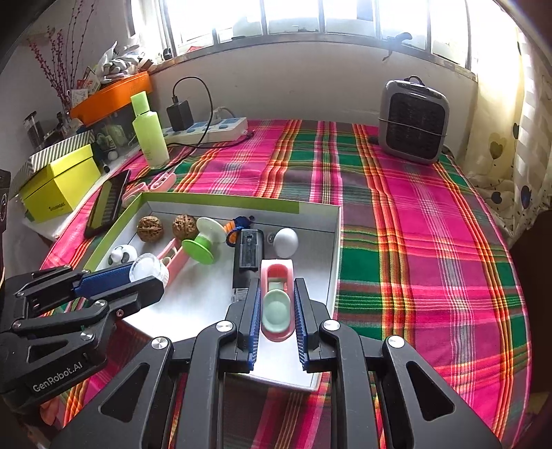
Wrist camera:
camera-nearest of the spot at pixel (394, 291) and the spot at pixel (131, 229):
spot at pixel (394, 291)
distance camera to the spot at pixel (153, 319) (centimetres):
15.6
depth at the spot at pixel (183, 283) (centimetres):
18.0
